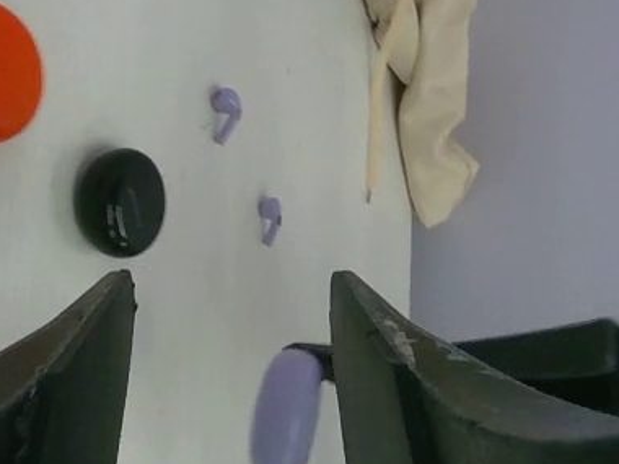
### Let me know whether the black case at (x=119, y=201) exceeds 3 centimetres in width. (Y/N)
Y

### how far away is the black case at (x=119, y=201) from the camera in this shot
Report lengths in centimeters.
27 centimetres

